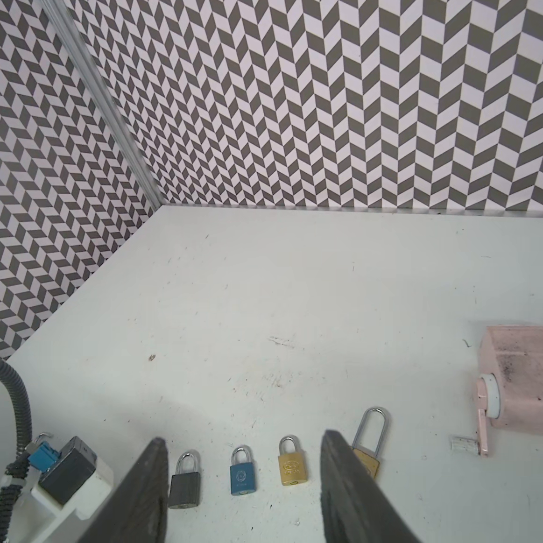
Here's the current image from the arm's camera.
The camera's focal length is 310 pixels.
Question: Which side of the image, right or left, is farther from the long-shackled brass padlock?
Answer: Left

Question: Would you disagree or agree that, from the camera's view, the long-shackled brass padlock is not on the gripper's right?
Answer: Disagree

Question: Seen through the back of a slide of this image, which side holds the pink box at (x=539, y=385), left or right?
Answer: Left

